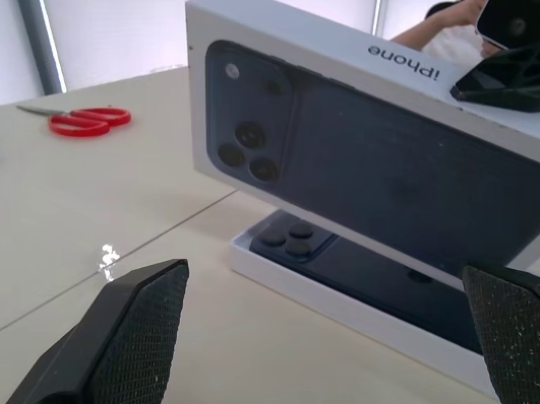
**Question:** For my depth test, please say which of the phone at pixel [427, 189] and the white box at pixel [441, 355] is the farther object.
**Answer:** the white box

